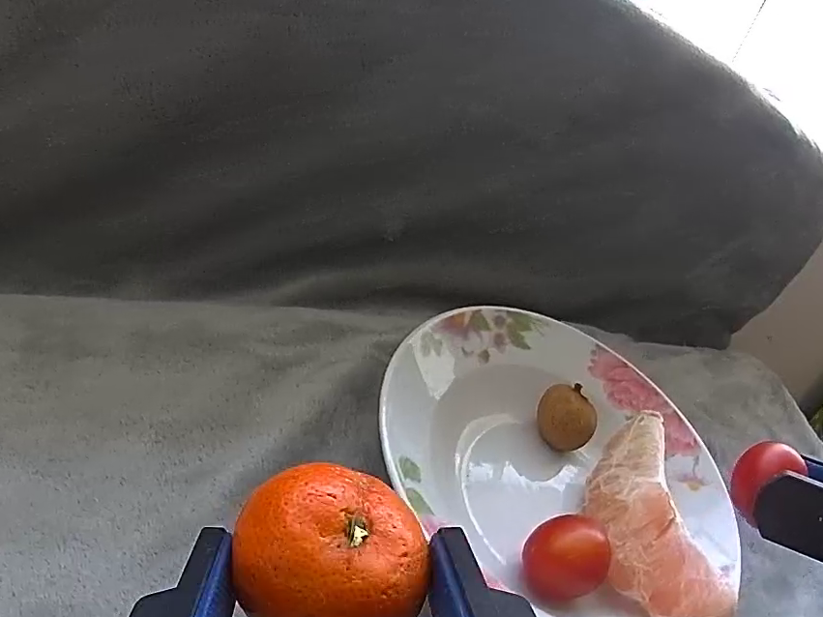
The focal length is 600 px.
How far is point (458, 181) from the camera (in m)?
0.28
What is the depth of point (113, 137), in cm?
21.7
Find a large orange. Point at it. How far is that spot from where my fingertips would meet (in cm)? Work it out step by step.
Where the fingertips would meet: at (332, 545), depth ≈ 13.1 cm
Large orange: at (331, 557), depth ≈ 10.1 cm
Ahead = object depth − fingertip depth = 10.1 − 13.1 = -3.0 cm
Right of the fingertips ≈ 0.0 cm
Down from the fingertips ≈ -0.6 cm
Straight-line distance = √(ahead² + right² + down²) = √((-3.0)² + 0.0² + (-0.6)²) = 3.1 cm
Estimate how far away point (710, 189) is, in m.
0.31
